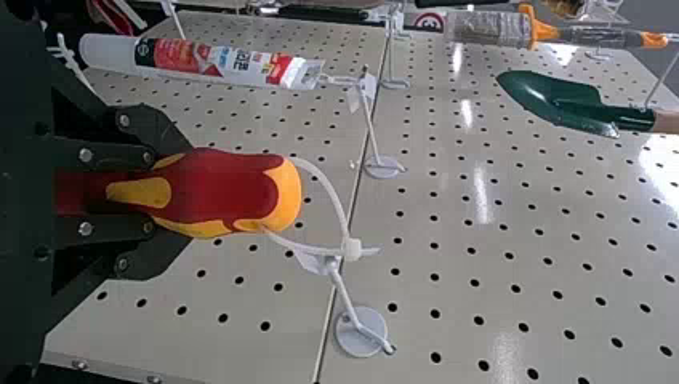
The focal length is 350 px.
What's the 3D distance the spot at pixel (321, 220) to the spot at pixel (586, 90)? around 23.7 cm
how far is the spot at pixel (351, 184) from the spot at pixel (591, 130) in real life around 18.9 cm
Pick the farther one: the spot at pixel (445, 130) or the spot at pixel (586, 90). the spot at pixel (445, 130)
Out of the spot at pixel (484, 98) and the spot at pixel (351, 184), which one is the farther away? the spot at pixel (484, 98)
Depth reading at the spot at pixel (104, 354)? around 20.9 cm
